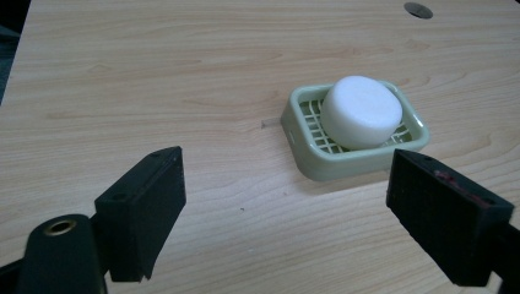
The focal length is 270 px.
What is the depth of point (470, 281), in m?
0.066
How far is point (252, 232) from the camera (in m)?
0.204
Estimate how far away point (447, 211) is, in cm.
7.1
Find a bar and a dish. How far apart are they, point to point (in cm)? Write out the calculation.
Bar: at (361, 112), depth ~ 21.7 cm
Dish: at (342, 162), depth ~ 21.7 cm
Gap in the image plane ~ 4.4 cm
Depth gap = 21.7 - 21.7 = 0.0 cm
Straight-line distance = sqrt(gap in the image plane**2 + depth gap**2) = sqrt(4.4**2 + 0.0**2) = 4.4 cm
